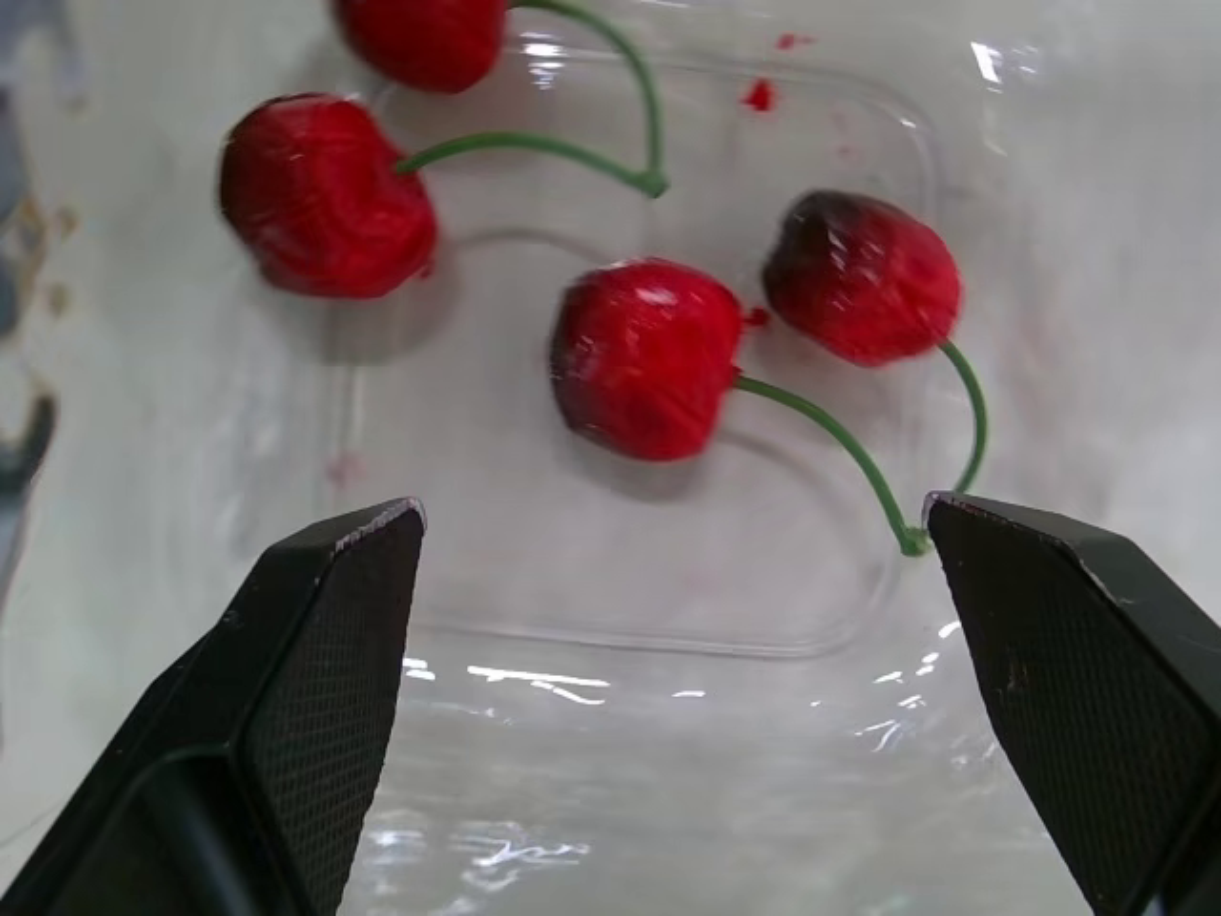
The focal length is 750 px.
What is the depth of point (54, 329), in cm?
12.5
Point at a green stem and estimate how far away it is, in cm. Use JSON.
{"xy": [651, 182], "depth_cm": 12.8}
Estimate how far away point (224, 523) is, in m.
0.13
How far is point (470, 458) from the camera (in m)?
0.13
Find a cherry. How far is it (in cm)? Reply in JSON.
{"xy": [645, 334], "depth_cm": 11.1}
